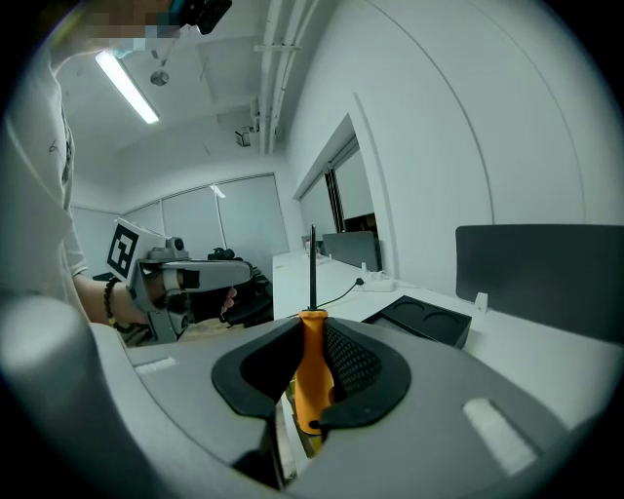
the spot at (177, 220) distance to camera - 214cm
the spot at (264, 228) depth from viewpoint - 265cm
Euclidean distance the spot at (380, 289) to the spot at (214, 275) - 63cm
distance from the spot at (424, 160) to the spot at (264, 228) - 258cm
